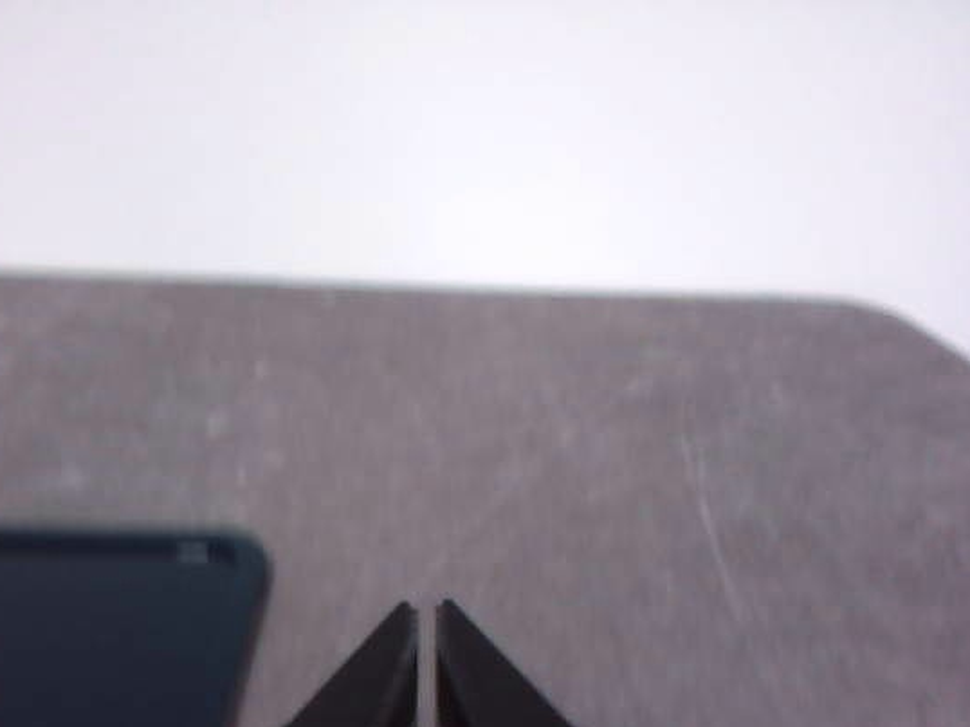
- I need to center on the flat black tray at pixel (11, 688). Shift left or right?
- Left.
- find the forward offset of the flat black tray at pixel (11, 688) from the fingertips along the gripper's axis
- 13.4 centimetres.
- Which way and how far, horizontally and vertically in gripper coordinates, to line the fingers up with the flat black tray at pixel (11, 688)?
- 14.7 centimetres to the left, 11.9 centimetres down.
